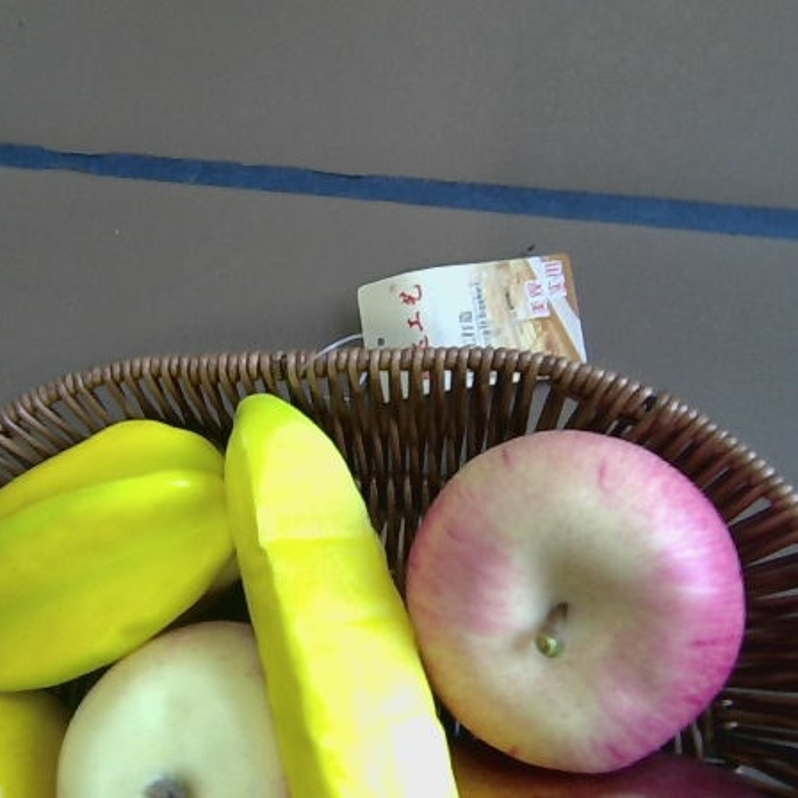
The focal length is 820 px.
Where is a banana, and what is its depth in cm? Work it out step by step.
Pixel: (341, 661)
Endpoints: (258, 647), (404, 614)
Span in the image = sqrt((404 - 258)^2 + (647 - 614)^2) = 150 px
Actual span ≈ 3.6 cm
Depth = focal length * actual span / span in the image = 820 * 3.6 / 150 = 19.7 cm
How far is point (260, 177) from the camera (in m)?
0.31
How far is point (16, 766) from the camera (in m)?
0.22
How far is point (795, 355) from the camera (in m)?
0.26
